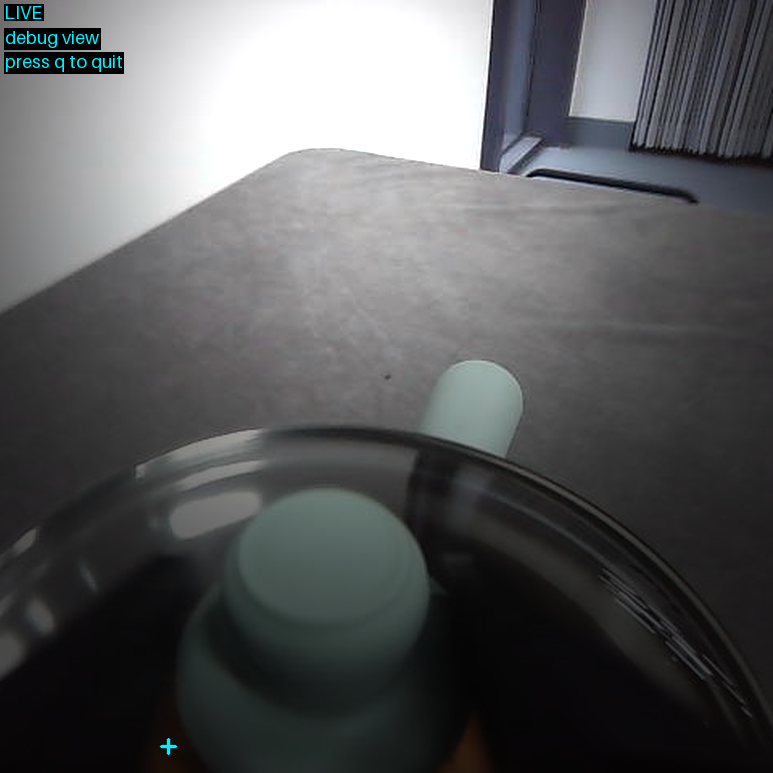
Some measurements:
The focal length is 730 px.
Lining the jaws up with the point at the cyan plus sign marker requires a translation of 20 millimetres to the left and 6 millimetres down.
